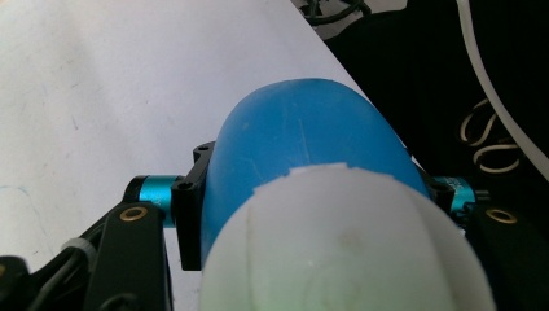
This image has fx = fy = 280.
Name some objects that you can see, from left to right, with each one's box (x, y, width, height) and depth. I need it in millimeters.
1. black cable: [27, 250, 58, 61]; 83 mm
2. white cable: [62, 237, 35, 34]; 87 mm
3. black cable: [306, 0, 59, 26]; 868 mm
4. black fabric: [326, 0, 223, 306]; 352 mm
5. white cable: [473, 144, 46, 30]; 330 mm

